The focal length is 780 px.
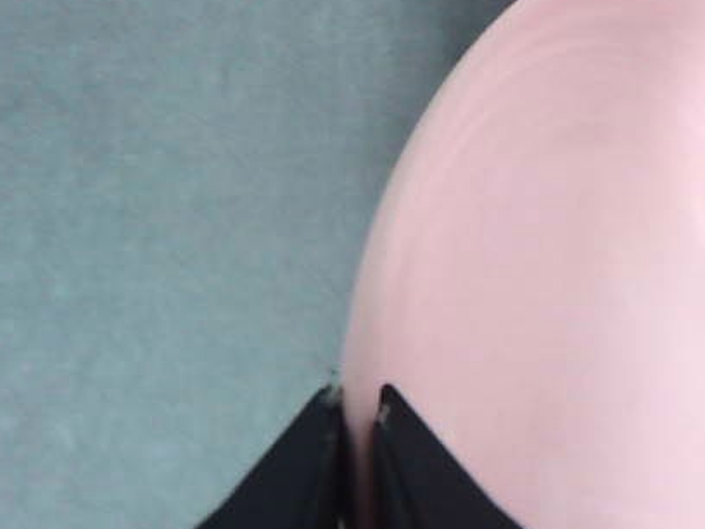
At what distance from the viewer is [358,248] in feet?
1.360

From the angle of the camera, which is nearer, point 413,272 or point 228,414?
point 413,272

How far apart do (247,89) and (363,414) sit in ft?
1.147

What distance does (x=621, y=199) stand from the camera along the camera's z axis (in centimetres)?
16.0

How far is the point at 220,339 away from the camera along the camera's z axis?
0.420 meters

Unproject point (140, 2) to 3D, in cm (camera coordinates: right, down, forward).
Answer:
(-12.3, -15.2, 45.1)

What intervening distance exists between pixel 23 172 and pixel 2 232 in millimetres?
36

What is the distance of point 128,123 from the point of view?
17.44 inches

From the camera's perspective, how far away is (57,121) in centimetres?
45.0

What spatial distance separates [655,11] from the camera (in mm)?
163

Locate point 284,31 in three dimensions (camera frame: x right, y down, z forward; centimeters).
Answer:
(-3.8, -13.1, 43.5)

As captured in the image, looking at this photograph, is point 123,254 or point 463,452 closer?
point 463,452

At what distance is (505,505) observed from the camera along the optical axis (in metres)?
0.138

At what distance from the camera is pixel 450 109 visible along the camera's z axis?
5.20 inches

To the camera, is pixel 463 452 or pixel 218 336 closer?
pixel 463 452

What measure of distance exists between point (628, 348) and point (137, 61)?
14.35 inches

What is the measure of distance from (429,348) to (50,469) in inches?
14.03

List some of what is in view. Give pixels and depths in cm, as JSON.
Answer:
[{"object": "grey table", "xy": [52, 187], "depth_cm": 44.6}, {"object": "pink plate", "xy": [638, 312], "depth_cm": 16.1}]
